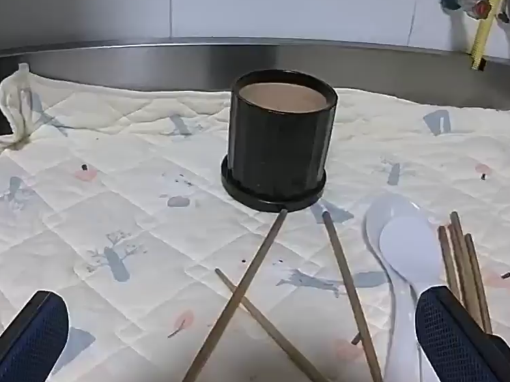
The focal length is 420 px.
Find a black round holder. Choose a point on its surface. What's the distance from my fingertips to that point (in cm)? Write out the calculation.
Where the fingertips would meet: at (239, 278), depth ≈ 13.1 cm
Black round holder: at (263, 124), depth ≈ 37.0 cm
Forward = object depth - fingertip depth = 37.0 - 13.1 = 23.9 cm
Right of the fingertips ≈ 2.1 cm
Down from the fingertips ≈ -7.4 cm
Distance = sqrt(forward^2 + right^2 + down^2) = sqrt(23.9^2 + 2.1^2 + (-7.4)^2) = 25.1 cm
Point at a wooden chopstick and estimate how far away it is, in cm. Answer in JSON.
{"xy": [339, 254], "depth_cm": 37.1}
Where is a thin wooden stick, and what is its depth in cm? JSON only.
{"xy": [274, 333], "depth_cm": 30.0}
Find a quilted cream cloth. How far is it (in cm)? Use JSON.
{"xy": [100, 204], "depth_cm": 40.5}
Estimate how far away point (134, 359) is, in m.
0.273
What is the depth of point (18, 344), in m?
0.077
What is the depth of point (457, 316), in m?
0.086
